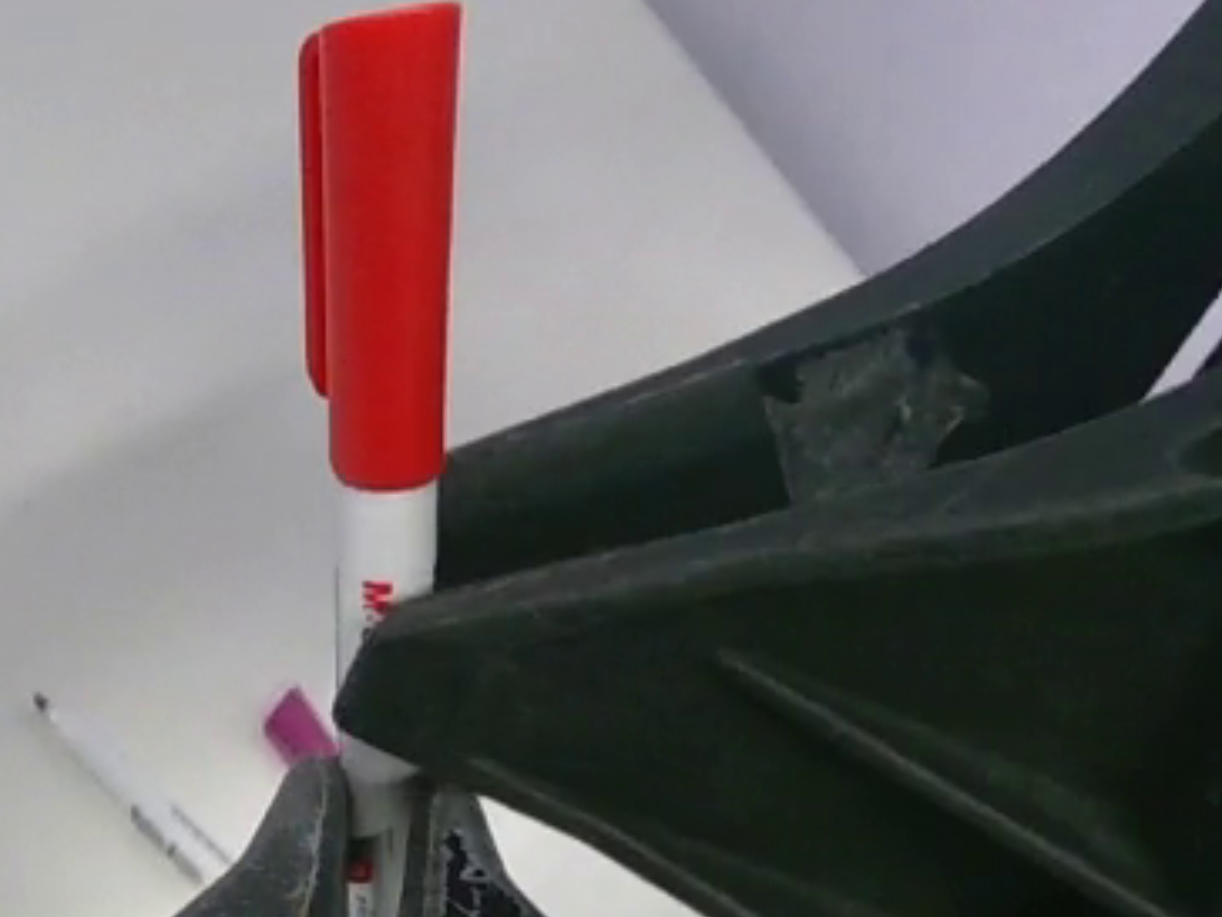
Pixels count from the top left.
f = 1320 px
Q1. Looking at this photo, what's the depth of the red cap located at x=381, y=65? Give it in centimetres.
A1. 10.2 centimetres

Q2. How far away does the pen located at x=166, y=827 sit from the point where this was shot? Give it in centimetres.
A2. 32.8 centimetres

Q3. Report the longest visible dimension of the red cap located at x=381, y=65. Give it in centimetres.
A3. 4.0 centimetres

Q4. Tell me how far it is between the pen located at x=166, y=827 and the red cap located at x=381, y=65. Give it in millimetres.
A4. 252 millimetres

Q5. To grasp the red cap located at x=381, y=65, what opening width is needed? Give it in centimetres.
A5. 1.0 centimetres

